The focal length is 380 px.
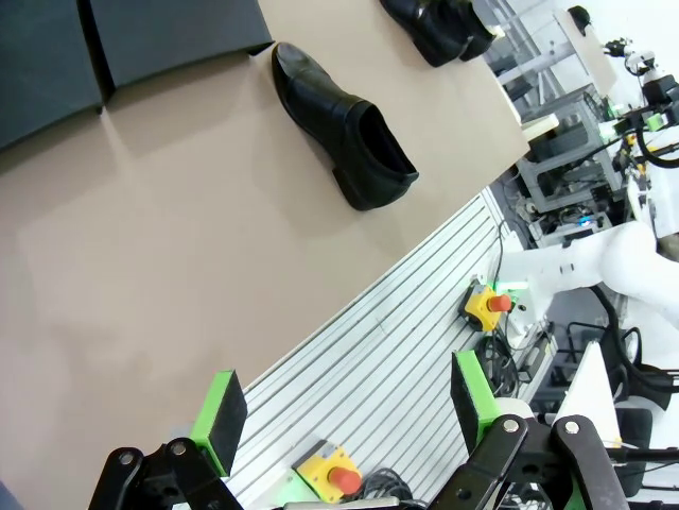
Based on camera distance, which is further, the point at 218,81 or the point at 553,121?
the point at 553,121

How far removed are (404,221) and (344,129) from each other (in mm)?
193

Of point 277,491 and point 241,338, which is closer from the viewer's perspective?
point 241,338

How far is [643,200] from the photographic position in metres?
2.054

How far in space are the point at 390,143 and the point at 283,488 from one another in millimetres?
545

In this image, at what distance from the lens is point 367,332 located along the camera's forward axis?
68.5 cm

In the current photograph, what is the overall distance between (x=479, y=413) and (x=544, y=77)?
4.755 metres

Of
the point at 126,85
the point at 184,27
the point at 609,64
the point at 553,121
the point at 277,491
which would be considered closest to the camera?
the point at 126,85

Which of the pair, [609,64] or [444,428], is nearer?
[444,428]

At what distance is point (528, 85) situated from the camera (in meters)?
2.262

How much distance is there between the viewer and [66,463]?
0.920ft

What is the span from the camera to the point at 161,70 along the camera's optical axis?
1.137 feet

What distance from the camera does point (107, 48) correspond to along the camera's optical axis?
0.995 ft

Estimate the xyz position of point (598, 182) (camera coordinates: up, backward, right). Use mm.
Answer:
(580, -2360, 1904)

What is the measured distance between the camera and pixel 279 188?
47.8cm

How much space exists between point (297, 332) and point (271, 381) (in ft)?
0.526

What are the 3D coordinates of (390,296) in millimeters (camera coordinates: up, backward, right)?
(-68, -727, 95)

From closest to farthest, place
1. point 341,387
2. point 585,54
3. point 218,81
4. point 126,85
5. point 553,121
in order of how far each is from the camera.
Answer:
point 126,85 → point 218,81 → point 341,387 → point 553,121 → point 585,54

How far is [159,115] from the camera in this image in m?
0.402

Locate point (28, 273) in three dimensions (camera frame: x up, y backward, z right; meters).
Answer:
(-0.013, -0.297, -0.315)

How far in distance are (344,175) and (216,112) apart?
18.7cm

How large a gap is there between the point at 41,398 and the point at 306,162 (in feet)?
1.413

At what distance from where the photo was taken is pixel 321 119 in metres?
0.473
